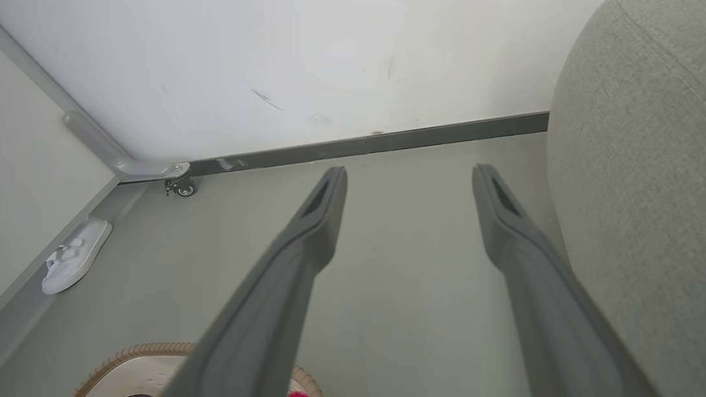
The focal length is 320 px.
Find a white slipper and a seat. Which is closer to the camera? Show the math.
White slipper: pixel (75, 256), depth ≈ 64.2 cm
Seat: pixel (688, 159), depth ≈ 14.6 cm
Depths: 14.6 < 64.2
Answer: seat
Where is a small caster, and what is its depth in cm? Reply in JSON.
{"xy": [183, 186], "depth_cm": 73.1}
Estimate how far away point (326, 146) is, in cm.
68.7
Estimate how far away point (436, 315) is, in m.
0.416
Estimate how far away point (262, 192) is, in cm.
68.8
